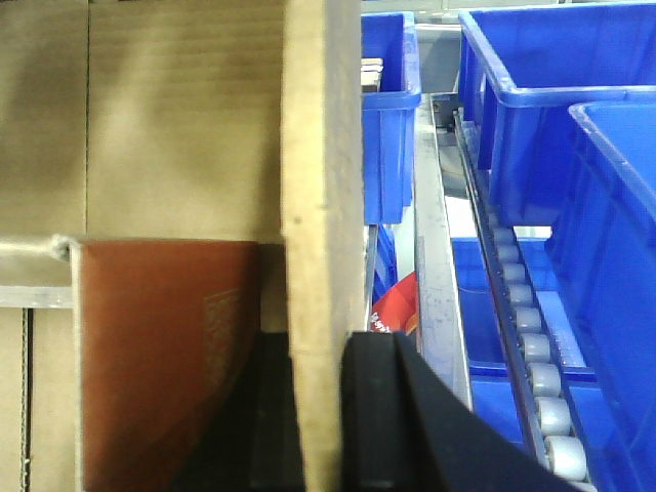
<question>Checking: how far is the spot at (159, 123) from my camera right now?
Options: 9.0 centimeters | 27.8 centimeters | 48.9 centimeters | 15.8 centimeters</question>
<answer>27.8 centimeters</answer>
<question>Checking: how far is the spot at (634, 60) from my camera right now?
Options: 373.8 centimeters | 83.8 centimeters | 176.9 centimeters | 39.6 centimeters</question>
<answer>83.8 centimeters</answer>
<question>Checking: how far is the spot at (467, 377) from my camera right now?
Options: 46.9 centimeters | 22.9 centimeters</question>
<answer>46.9 centimeters</answer>
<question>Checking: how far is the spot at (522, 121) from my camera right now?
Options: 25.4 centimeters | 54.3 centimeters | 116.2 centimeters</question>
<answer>54.3 centimeters</answer>
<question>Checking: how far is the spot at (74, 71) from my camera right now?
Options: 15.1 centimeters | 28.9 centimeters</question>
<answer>28.9 centimeters</answer>
